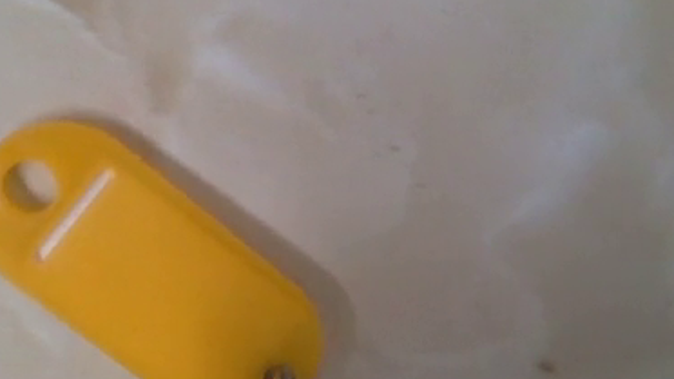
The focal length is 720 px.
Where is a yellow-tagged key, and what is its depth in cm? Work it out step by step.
Location: (122, 256)
Endpoints: (93, 342), (197, 207)
Size in pixels = sqrt((197 - 93)^2 + (342 - 207)^2) = 170 px
Real size ≈ 2.2 cm
Depth = focal length * real size / size in pixels = 720 * 2.2 / 170 = 9.3 cm
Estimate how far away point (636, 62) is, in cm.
9.1
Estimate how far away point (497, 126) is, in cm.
9.2
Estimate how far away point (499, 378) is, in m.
0.103
